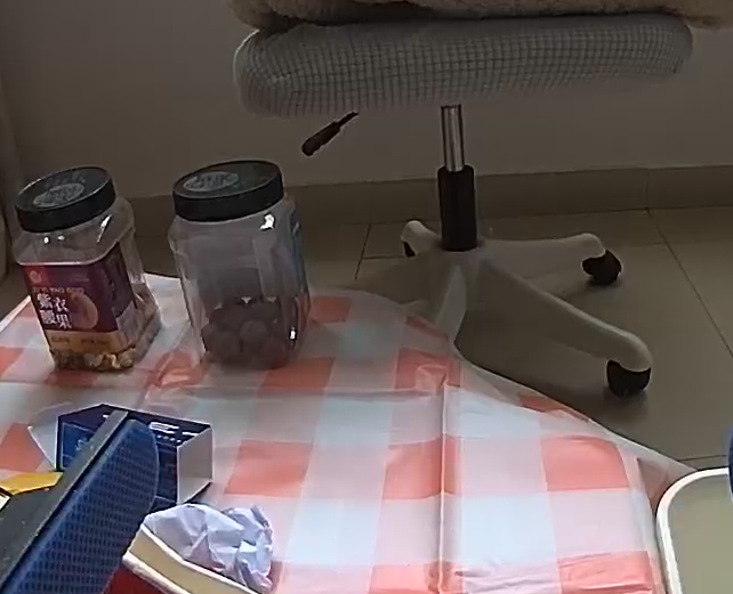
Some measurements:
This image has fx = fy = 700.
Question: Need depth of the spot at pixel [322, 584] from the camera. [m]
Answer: 0.400 m

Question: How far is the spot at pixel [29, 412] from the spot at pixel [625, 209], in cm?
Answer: 123.9 cm

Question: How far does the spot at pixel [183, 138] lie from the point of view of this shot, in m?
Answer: 1.464 m

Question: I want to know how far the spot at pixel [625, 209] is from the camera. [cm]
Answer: 142.6 cm

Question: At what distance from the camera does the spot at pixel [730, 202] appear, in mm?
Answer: 1385 mm

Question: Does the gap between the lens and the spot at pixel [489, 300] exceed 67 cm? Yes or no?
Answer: Yes

